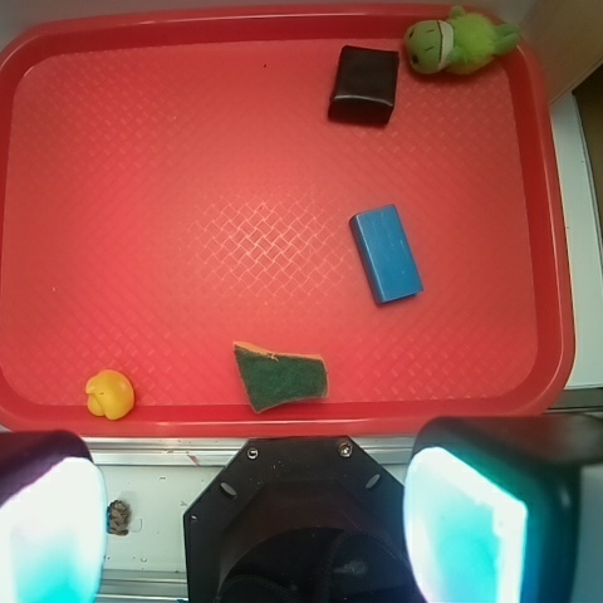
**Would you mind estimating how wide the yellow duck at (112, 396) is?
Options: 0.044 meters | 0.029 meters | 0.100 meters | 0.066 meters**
0.029 meters

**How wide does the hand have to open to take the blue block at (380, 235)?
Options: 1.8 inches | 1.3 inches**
1.3 inches

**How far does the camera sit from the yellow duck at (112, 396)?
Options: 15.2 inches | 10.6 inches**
10.6 inches

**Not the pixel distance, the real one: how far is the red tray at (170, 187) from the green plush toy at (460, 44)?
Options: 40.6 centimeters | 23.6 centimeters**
23.6 centimeters

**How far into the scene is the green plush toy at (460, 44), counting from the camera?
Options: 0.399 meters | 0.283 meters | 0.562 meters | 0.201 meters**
0.283 meters

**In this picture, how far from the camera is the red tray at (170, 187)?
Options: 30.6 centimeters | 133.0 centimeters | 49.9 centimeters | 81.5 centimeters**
30.6 centimeters

